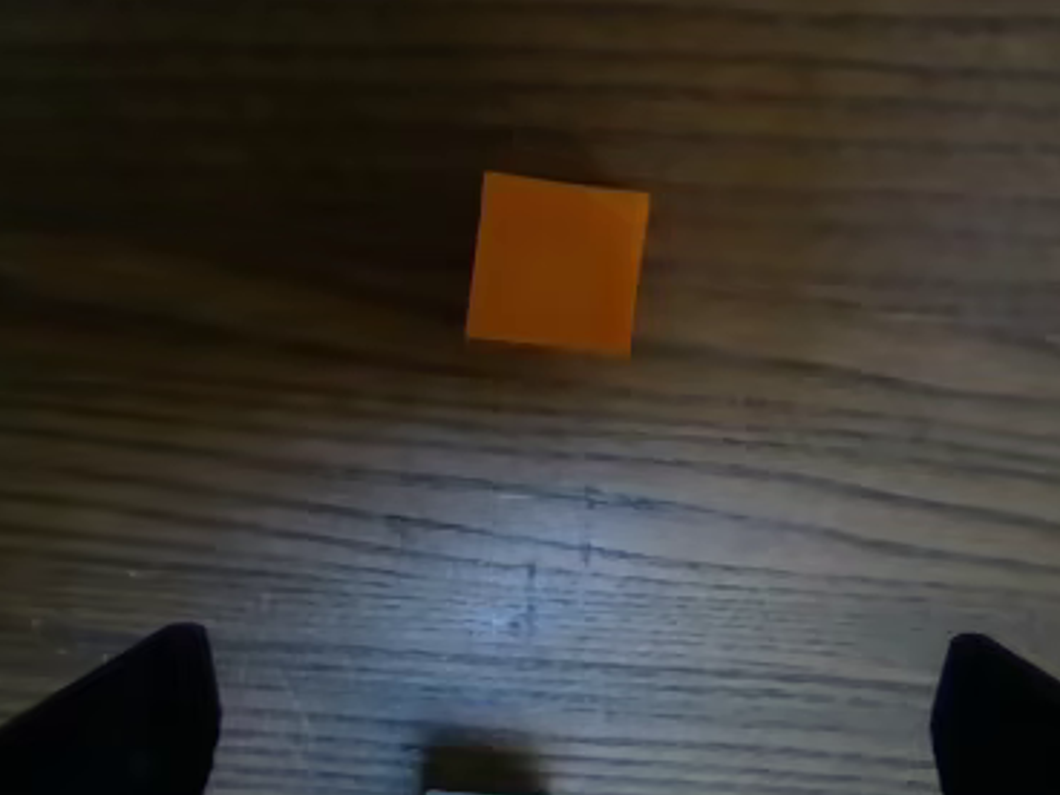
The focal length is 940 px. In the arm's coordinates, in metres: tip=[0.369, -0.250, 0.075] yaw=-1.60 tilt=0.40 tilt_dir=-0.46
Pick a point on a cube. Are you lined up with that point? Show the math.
Cube: pixel (560, 260)
Where the gripper would land: (519, 485)
Error right in the image ≈ 0.005 m
Error up in the image ≈ 0.043 m
Image right, in the arm's axes = (cos(yaw), sin(yaw)) = (cos(-1.60), sin(-1.60)) = (-0.029, -1.000)
Image up, in the arm's axes = (-sin(yaw), cos(yaw)) = (1.000, -0.029)
Move = error right × image right + error up × image up = 0.005 × (-0.029, -1.000) + 0.043 × (1.000, -0.029) = (0.043, -0.006) m
Target = tip + move = (0.369, -0.250) + (0.043, -0.006) = (0.412, -0.256) m
Distance to move = √(0.043² + (-0.006)²) = 0.043 m
Lined up (within 0.02 m)? 0.043 ≥ 0.02, so no
